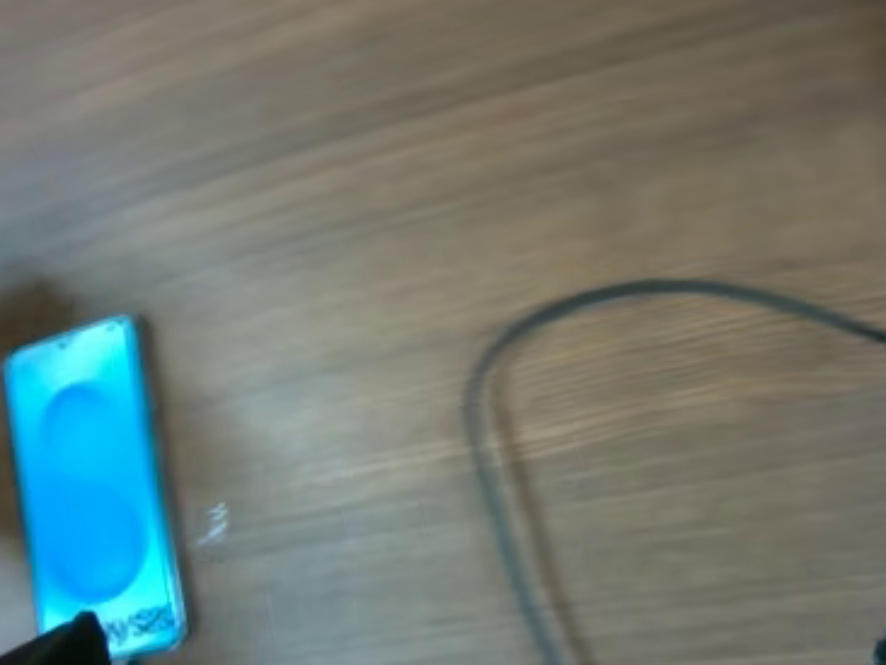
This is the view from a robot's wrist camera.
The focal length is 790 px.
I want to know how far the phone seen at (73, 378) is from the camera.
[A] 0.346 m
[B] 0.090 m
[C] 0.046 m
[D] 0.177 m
[A]
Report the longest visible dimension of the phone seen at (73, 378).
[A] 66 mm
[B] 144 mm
[B]
